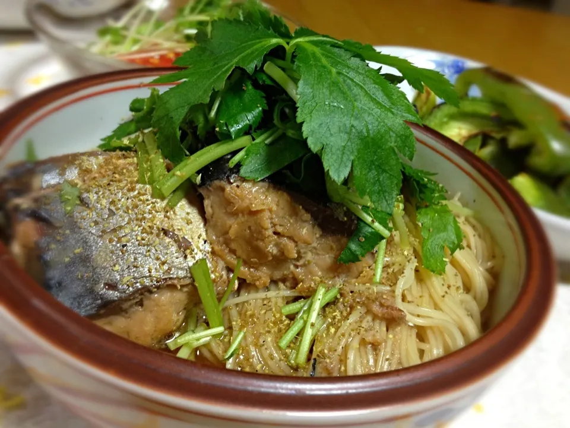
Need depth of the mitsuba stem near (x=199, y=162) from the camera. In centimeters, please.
20.7 cm
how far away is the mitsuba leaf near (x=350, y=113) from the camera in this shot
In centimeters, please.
19.6 cm
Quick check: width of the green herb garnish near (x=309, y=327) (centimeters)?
0.3 cm
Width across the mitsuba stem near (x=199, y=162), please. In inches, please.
0.2 in
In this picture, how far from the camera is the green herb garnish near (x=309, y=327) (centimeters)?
20.7 cm
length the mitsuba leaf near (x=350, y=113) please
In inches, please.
1.9 in
